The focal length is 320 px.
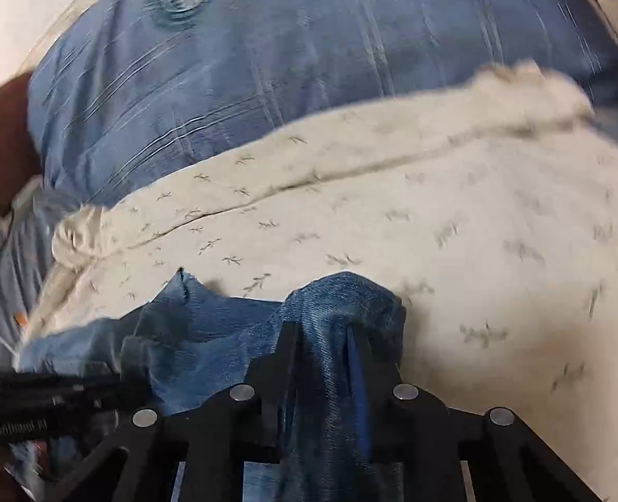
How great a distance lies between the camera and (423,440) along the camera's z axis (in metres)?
0.060

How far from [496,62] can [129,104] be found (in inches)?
20.72

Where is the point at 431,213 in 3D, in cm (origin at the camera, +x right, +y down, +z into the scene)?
(7.7, -2.3, 19.3)

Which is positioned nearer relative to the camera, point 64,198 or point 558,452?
point 558,452

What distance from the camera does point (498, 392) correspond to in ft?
0.359

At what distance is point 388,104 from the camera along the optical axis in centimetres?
30.1

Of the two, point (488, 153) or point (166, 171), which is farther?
point (166, 171)

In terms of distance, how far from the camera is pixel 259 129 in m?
0.391

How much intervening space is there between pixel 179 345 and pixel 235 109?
325 millimetres

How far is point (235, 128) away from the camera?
39.8cm

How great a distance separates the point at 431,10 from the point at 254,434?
0.421 meters

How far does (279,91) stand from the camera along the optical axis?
0.366 m

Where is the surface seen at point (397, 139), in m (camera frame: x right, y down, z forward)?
(0.077, -0.097, 0.265)

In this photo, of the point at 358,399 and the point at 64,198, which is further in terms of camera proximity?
the point at 64,198

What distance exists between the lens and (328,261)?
20.4cm

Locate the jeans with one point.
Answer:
(208,333)

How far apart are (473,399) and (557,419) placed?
40 millimetres

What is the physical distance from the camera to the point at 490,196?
7.00 inches
